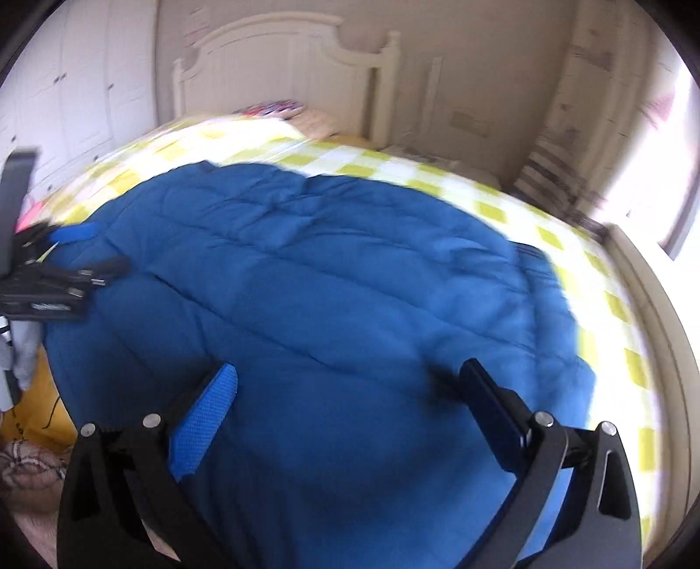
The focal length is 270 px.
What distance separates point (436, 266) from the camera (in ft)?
0.555

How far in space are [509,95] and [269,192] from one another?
1.130m

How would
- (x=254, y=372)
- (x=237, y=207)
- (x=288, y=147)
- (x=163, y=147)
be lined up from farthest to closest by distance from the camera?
1. (x=288, y=147)
2. (x=163, y=147)
3. (x=237, y=207)
4. (x=254, y=372)

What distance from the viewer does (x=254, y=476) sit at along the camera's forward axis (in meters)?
0.088

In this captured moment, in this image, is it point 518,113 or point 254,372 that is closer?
point 254,372

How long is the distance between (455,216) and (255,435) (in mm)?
217

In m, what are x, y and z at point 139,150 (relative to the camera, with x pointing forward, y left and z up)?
(0.339, 0.396, 0.260)

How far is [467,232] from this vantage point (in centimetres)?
20.6

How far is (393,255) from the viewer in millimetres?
169

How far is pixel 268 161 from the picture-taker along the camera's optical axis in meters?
0.410

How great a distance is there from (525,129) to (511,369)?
117.8 centimetres

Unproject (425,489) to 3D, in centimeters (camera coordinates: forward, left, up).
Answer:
(8.5, -3.0, -8.1)

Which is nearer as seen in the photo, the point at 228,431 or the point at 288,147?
the point at 228,431

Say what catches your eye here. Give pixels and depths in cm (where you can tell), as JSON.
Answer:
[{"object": "yellow cloth", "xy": [40, 403]}, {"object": "colourful pillow", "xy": [271, 108], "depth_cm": 87.6}, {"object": "white headboard", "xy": [280, 57]}]

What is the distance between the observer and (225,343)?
0.129m

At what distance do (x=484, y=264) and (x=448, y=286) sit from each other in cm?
4.6

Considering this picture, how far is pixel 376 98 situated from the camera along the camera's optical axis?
0.952 meters

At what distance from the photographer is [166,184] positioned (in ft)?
0.756
